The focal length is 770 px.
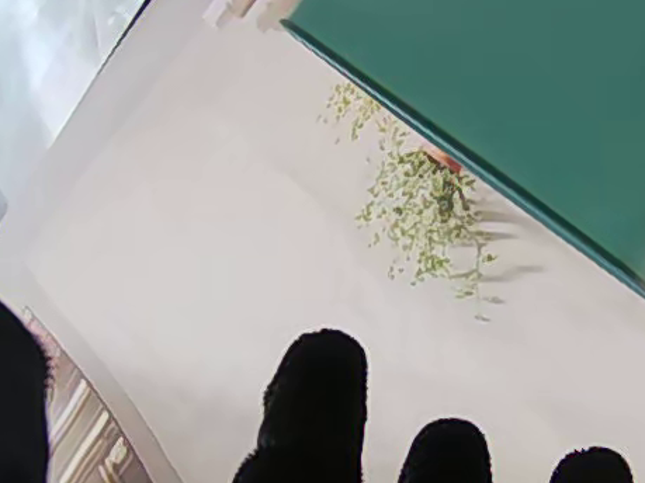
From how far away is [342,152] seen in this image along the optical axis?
90.6 cm

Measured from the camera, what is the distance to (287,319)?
35.09 inches

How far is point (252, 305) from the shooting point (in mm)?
935

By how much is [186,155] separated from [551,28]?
0.831 m

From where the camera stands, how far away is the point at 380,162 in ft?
2.833

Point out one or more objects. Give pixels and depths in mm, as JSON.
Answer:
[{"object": "teal container", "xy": [582, 45], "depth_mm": 320}]

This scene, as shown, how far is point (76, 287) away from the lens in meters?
1.185

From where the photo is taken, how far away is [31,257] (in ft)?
4.262

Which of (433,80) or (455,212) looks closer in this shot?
(433,80)

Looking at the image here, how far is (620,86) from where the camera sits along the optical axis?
1.008 ft

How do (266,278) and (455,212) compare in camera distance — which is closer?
(455,212)

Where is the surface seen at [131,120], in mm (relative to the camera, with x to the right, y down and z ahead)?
(-289, -182, 1233)

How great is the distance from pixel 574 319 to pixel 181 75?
2.415 ft

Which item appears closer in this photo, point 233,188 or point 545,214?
point 545,214

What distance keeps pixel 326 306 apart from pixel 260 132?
277 millimetres

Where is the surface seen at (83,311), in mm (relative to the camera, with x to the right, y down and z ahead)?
(-348, 105, 1155)

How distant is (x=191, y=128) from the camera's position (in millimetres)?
1127

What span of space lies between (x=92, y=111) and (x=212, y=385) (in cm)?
59.5
